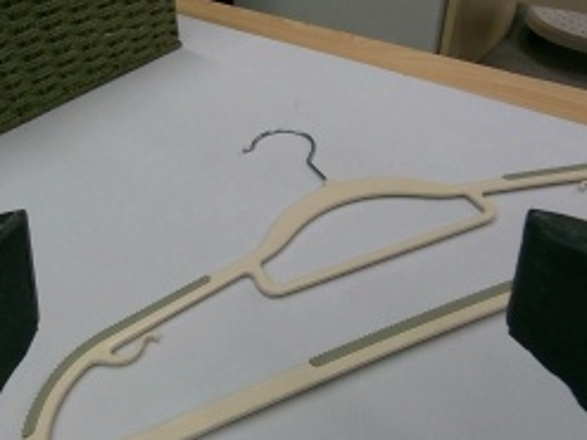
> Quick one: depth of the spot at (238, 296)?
28.1 cm.
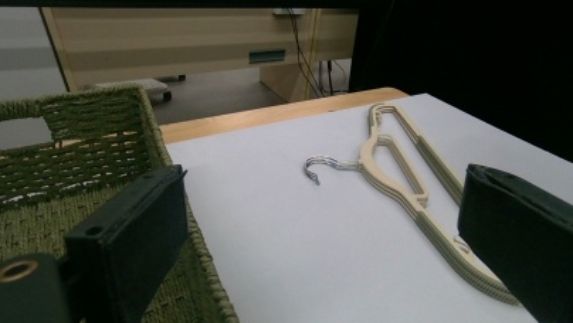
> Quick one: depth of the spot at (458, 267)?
30.9 cm.
